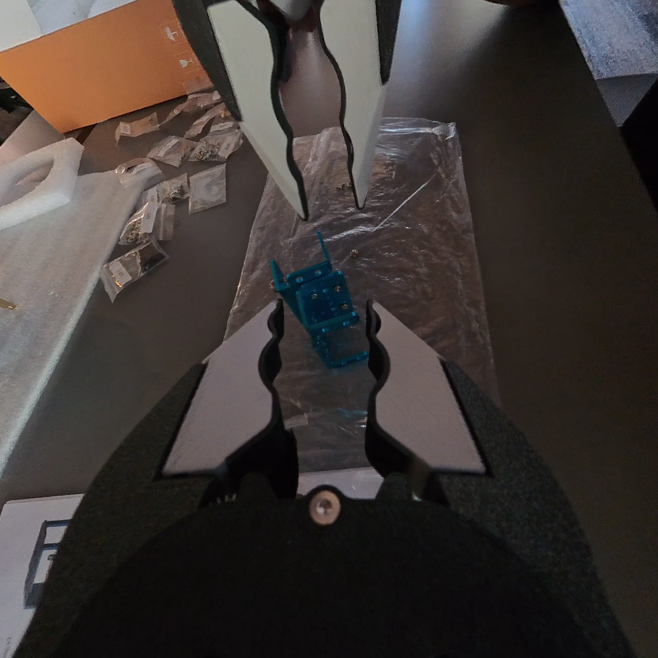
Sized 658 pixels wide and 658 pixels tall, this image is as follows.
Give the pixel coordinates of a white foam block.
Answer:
[32, 185]

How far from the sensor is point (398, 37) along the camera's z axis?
0.329 m

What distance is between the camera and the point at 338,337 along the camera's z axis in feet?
0.603

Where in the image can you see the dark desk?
[552, 284]

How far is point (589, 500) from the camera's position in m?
0.127

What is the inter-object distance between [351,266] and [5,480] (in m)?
0.279

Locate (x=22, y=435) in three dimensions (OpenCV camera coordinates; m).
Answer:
(-0.221, 0.077, 0.199)

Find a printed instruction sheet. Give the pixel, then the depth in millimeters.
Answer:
[32, 534], 168 millimeters

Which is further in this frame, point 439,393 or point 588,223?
point 588,223

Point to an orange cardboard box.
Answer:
(100, 67)

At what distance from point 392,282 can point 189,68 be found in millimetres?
392

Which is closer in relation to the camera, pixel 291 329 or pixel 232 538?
pixel 232 538

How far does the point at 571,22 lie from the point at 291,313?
2.444m

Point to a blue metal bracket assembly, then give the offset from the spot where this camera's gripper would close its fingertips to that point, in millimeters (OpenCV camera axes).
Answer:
[320,306], offset (-5, 1, 5)

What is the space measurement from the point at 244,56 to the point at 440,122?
0.649 ft

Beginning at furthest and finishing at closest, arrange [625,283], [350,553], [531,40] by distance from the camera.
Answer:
1. [531,40]
2. [625,283]
3. [350,553]

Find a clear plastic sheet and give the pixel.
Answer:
(409, 250)

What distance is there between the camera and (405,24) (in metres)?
0.338

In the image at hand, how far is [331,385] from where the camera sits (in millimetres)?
171

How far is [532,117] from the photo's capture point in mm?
233

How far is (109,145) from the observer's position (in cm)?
35.3

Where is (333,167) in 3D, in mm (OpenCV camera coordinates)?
(4, -149, 255)

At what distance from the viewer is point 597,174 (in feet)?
0.649
